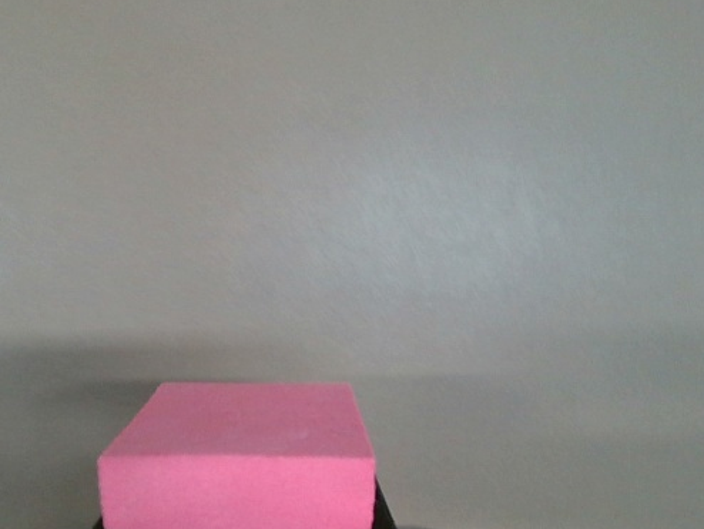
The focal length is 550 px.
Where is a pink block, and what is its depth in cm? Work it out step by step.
Position in the image: (235, 485)
Opposite edges: (101, 507), (372, 507)
Span in pixels = 372 - 101 = 271 px
True span ~ 5.8 cm
Distance from the camera = focal length * true span / span in pixels = 550 * 5.8 / 271 = 11.8 cm
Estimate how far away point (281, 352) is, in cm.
27.4
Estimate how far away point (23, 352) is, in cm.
26.8
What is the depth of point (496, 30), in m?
0.28
